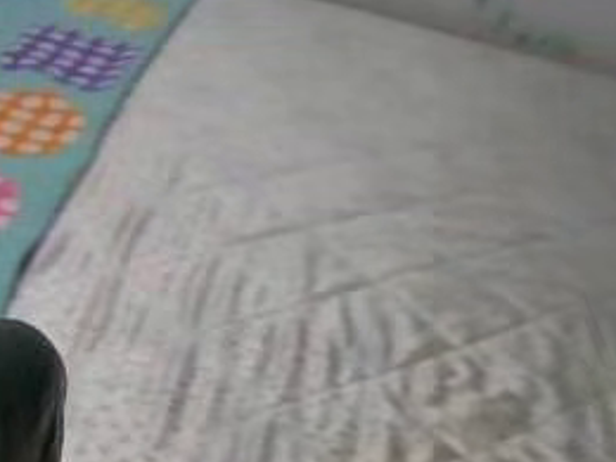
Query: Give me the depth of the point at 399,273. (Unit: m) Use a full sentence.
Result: The camera sees the point at 399,273 at a depth of 0.839 meters.
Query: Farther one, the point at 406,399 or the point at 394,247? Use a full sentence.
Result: Comparing the point at 394,247 and the point at 406,399, the more distant object is the point at 394,247.
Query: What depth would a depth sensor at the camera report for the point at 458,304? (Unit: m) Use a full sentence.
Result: The point at 458,304 lies at roughly 0.818 meters from the camera.
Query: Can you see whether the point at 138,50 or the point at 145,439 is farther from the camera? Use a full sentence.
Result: Depth comparison of the point at 138,50 and the point at 145,439: the farther is the point at 138,50.
